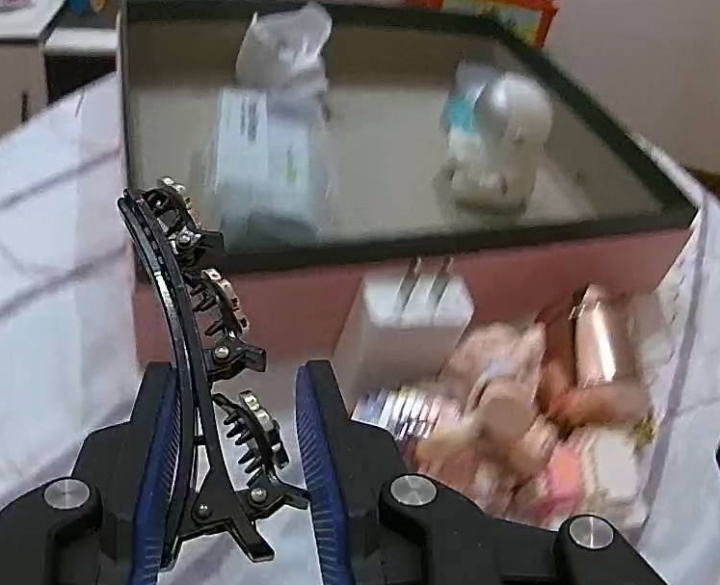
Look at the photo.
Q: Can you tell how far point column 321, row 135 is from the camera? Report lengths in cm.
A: 29.3 centimeters.
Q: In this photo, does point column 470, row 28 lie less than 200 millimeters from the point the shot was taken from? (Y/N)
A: N.
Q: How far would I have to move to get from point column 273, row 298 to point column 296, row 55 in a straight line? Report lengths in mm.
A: 195 millimeters.
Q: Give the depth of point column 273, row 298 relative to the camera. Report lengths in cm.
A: 20.4 centimeters.
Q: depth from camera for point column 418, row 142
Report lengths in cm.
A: 35.8 centimeters.
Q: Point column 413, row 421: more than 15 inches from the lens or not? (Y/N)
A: N.
